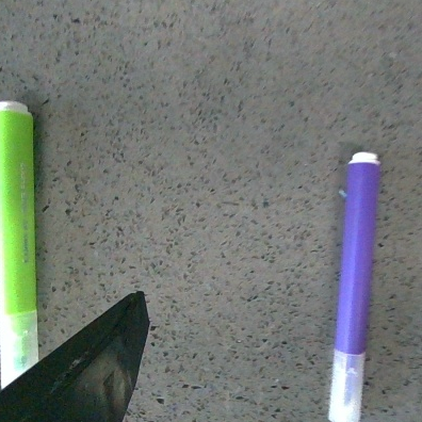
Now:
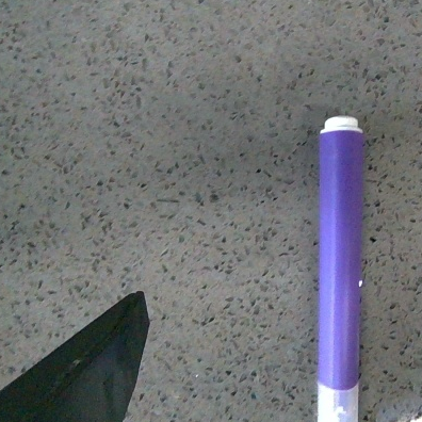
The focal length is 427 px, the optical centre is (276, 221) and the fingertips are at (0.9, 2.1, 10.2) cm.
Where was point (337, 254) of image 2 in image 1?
[356, 254]
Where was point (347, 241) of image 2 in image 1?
[364, 245]
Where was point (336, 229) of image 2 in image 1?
[357, 236]
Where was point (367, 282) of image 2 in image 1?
[374, 277]
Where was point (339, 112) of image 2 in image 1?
[362, 149]
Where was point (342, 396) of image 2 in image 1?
[354, 360]
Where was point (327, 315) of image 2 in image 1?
[346, 299]
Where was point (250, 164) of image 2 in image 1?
[295, 181]
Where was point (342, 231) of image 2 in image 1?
[361, 238]
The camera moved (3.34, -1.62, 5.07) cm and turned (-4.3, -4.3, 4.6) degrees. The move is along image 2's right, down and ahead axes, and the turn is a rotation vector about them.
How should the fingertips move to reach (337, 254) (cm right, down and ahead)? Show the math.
Same point in image 1: (356, 254)
Lens distortion: small
Corrected for the turn = (356, 254) rotated by (4.3, 4.3, -4.6) degrees = (391, 214)
Shift in x = 391 - 337 = 54 px
Pixels from centre = 391 - 276 = 115 px
Depth = (focal length * move right - pixels from centre * move ahead) / shift = (427 * 3.34 - 115 * 5.07) / 54 = (1426.18 - 583.05) / 54 = 843.13 / 54 = 15.6 cm
Right of the camera = (x - centre x) * depth / focal length = (337 - 276) * 15.6 / 427 = 2.2 cm
Down from the camera = (y - centre y) * depth / focal length = (254 - 221) * 15.6 / 427 = 1.2 cm
Offset = (right, down, depth) - fingertips = (2.2, 1.2, 15.6) - (0.9, 2.1, 10.2) = (1.3, -0.9, 5.4) cm
Would the fingertips close on that exact spot? no
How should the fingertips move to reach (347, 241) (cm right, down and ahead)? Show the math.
Same point in image 1: (364, 245)
Lens distortion: small
Corrected for the turn = (364, 245) rotated by (4.3, 4.3, -4.6) degrees = (398, 205)
Shift in x = 398 - 347 = 51 px
Pixels from centre = 398 - 276 = 122 px
Depth = (focal length * move right - pixels from centre * move ahead) / shift = (427 * 3.34 - 122 * 5.07) / 51 = (1426.18 - 618.54) / 51 = 807.64 / 51 = 15.8 cm
Right of the camera = (x - centre x) * depth / focal length = (347 - 276) * 15.8 / 427 = 2.6 cm
Down from the camera = (y - centre y) * depth / focal length = (241 - 221) * 15.8 / 427 = 0.7 cm
Offset = (right, down, depth) - fingertips = (2.6, 0.7, 15.8) - (0.9, 2.1, 10.2) = (1.7, -1.4, 5.6) cm
Would the fingertips close on that exact spot? no
